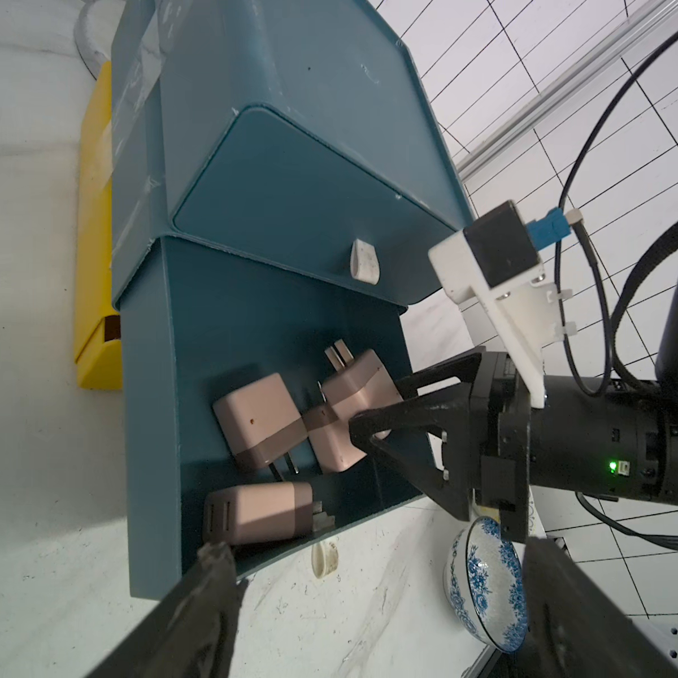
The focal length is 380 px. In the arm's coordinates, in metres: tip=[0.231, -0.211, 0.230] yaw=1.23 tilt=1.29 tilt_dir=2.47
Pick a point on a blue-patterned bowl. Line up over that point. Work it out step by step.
Blue-patterned bowl: pixel (485, 589)
Spot straight below the gripper: (82, 614)
Gap right in the picture ≈ 0.006 m
Gap up in the picture ≈ -0.008 m, after correcting for the viewing angle (in raw pixels, the point is above the landing spot)
Picture right, in the arm's axes = (cos(yaw), sin(yaw)) = (cos(1.23), sin(1.23)) = (0.334, 0.942)
Picture up, in the arm's axes = (-sin(yaw), cos(yaw)) = (-0.942, 0.334)
Move = gap right × picture right + gap up × picture up = 0.006 × (0.334, 0.942) + (-0.008) × (-0.942, 0.334) = (0.010, 0.003) m
New position = tip + move = (0.231, -0.211) + (0.010, 0.003) = (0.241, -0.208) m
Distance to move = √(0.010² + 0.003²) = 0.010 m
Lined up before the move (within 0.02 m)? 0.010 < 0.02, so yes
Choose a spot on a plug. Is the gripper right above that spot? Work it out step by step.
Plug: pixel (270, 512)
Spot straight below the gripper: (82, 614)
Gap right in the picture ≈ 0.033 m
Gap up in the picture ≈ 0.034 m
Picture right, in the arm's axes = (cos(yaw), sin(yaw)) = (cos(1.23), sin(1.23)) = (0.334, 0.942)
Picture up, in the arm's axes = (-sin(yaw), cos(yaw)) = (-0.942, 0.334)
Move = gap right × picture right + gap up × picture up = 0.033 × (0.334, 0.942) + 0.034 × (-0.942, 0.334) = (-0.021, 0.042) m
New position = tip + move = (0.231, -0.211) + (-0.021, 0.042) = (0.210, -0.169) m
Distance to move = √((-0.021)² + 0.042²) = 0.047 m
Lined up (within 0.02 m)? 0.047 ≥ 0.02, so no
